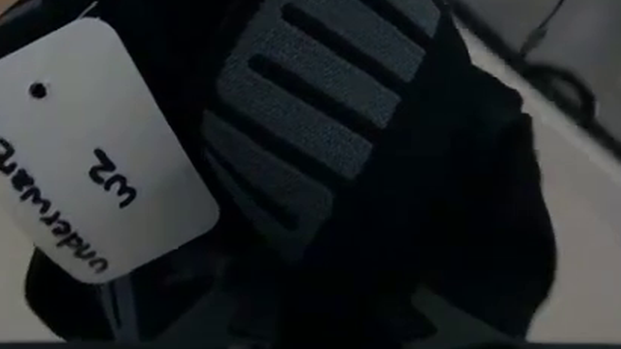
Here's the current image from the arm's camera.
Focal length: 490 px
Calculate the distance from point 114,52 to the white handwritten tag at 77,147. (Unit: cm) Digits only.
2.1

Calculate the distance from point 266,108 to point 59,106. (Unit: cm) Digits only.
4.3

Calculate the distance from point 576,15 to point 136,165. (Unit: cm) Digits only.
204.4

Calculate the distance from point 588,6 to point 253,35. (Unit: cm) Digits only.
209.1

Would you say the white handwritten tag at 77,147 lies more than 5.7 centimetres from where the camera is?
Yes

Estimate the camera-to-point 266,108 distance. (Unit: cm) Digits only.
9.6

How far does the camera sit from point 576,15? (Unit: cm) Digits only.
181.5

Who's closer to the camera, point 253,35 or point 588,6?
point 253,35

